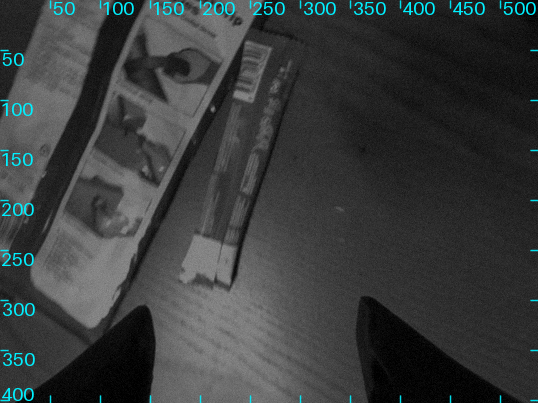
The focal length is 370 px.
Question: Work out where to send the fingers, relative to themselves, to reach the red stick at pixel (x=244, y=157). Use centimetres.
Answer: left: 0.2 centimeters / up: 0.6 centimeters / forward: 12.9 centimeters

